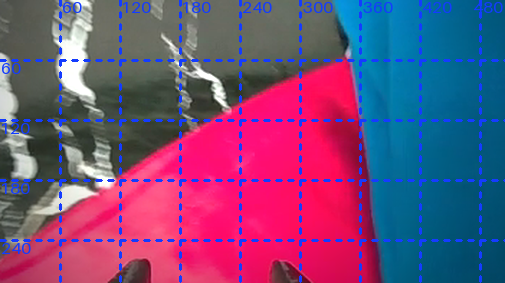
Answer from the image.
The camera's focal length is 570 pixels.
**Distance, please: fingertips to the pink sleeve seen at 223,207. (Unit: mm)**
54mm

